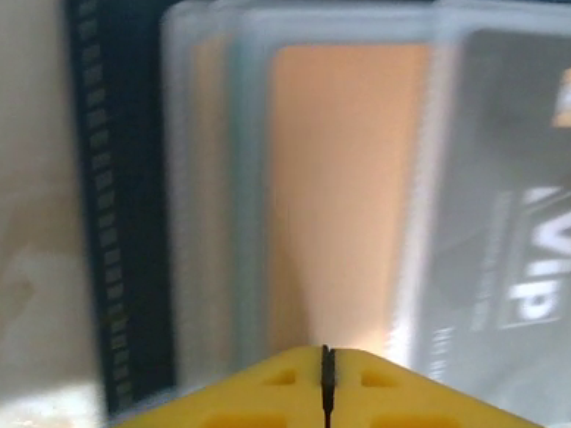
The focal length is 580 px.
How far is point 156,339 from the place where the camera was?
0.097 meters

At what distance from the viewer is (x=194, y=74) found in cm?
8.2

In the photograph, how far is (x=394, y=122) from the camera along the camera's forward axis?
0.094 metres

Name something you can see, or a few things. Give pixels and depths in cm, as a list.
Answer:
- orange card (342, 194): 9.6 cm

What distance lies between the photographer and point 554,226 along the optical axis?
0.113 meters

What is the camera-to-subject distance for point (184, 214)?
90 mm

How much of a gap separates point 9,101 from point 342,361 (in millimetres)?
60

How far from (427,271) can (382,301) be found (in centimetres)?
1.0

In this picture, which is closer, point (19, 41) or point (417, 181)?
point (19, 41)

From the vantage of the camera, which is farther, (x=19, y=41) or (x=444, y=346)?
(x=444, y=346)

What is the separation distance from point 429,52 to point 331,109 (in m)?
0.019

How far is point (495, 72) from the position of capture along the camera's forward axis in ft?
0.314

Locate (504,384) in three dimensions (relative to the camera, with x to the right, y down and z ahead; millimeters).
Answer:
(47, 37, 125)

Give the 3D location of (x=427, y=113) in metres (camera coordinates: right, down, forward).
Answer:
(0.024, -0.017, 0.095)

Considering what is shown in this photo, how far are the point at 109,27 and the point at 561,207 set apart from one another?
8.9cm

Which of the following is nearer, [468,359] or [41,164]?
[41,164]

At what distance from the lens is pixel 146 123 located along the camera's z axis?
8.3 centimetres

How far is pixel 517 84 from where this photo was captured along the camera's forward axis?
3.86 inches
